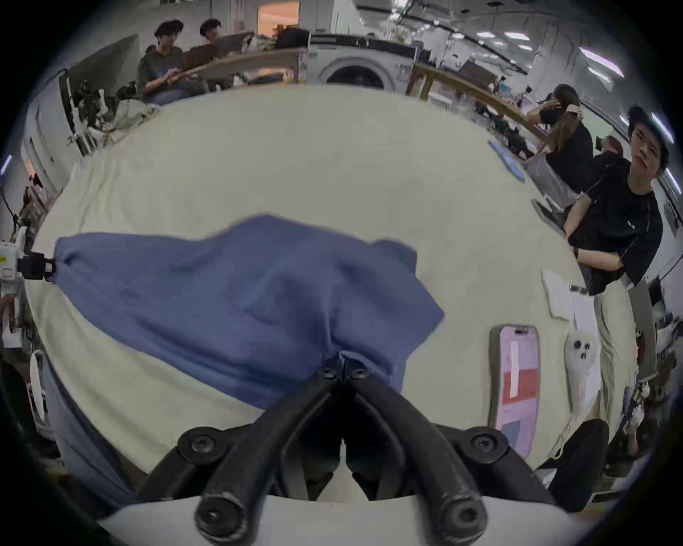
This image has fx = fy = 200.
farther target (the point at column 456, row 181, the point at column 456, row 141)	point at column 456, row 141
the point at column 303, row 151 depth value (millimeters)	262
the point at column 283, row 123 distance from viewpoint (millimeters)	314
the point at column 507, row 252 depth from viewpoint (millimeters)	220
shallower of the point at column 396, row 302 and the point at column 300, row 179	point at column 396, row 302
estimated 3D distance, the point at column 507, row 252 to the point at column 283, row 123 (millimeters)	444
